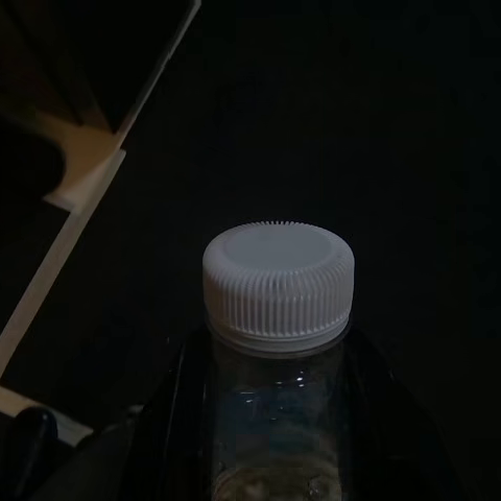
The distance from the camera to the ribbed white cap comes out to 3 in.
From the image, the width of the ribbed white cap is estimated at 1 in.
